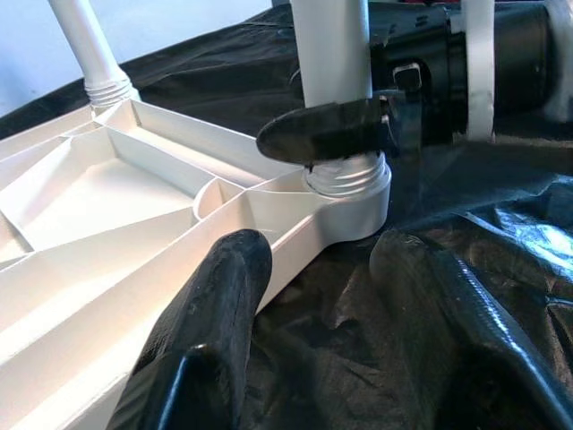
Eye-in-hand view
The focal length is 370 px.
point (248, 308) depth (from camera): 8 cm
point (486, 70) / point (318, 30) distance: 7 cm
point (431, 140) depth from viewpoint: 18 cm
